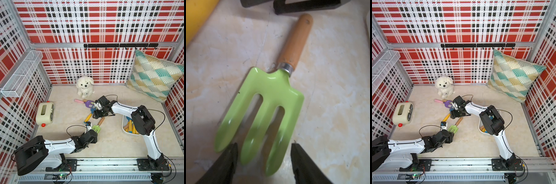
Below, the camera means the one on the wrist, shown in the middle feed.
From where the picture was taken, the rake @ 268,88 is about 0.12 m away.
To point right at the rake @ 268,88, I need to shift 0.01 m right and 0.04 m up.
